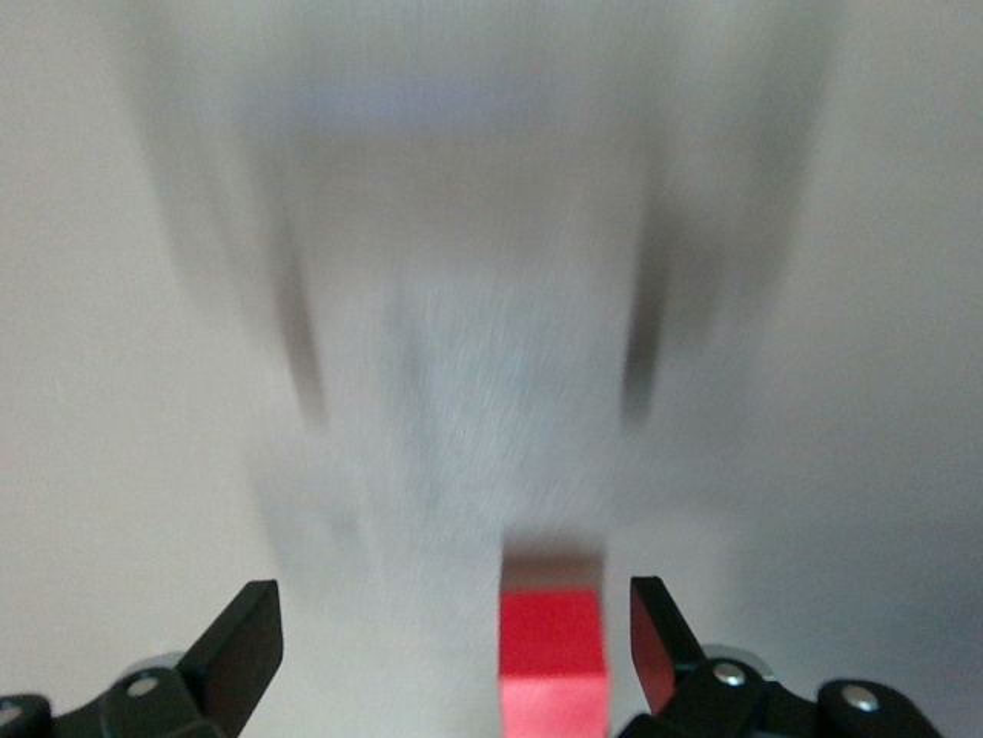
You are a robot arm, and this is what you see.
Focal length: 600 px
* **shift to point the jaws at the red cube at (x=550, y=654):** Right 1.2 inches; down 1.5 inches
